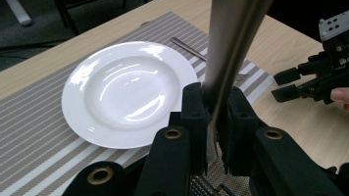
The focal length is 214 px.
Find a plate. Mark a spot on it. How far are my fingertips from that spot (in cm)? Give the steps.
Where the fingertips would meet: pixel (211, 105), depth ~ 11.4 cm
Plate: pixel (127, 91), depth ~ 36.6 cm
Ahead = object depth - fingertip depth = 36.6 - 11.4 = 25.2 cm
Right of the fingertips ~ -12.4 cm
Down from the fingertips ~ -0.7 cm
Total distance = sqrt(ahead**2 + right**2 + down**2) = sqrt(25.2**2 + (-12.4)**2 + (-0.7)**2) = 28.1 cm
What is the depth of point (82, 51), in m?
0.43
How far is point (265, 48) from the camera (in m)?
0.46
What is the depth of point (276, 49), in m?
0.46
